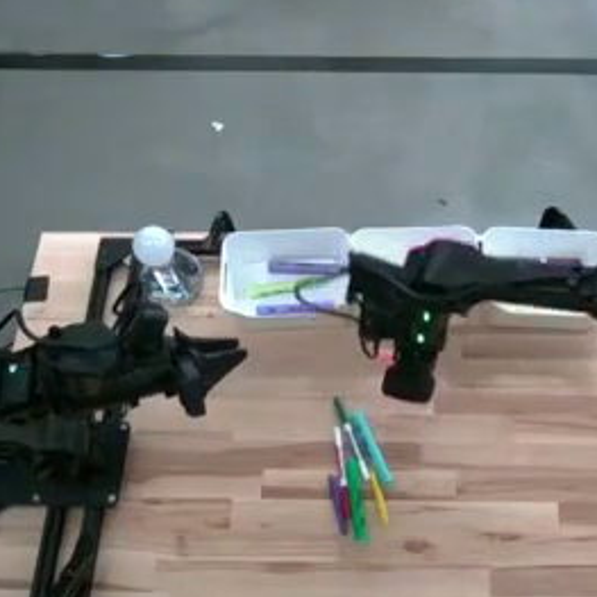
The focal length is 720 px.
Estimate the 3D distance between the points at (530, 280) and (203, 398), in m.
0.38
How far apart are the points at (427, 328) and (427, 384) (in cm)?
8.6
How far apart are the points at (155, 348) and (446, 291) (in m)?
0.33
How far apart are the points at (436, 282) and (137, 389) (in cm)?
35.8
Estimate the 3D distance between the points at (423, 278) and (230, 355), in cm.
25.0
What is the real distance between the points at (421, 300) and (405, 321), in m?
0.11
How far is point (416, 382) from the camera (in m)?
0.94
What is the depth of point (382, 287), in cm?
86.6
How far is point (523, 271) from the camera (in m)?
0.78
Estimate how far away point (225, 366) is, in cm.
86.4
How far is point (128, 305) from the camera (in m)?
0.83
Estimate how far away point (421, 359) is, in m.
0.97
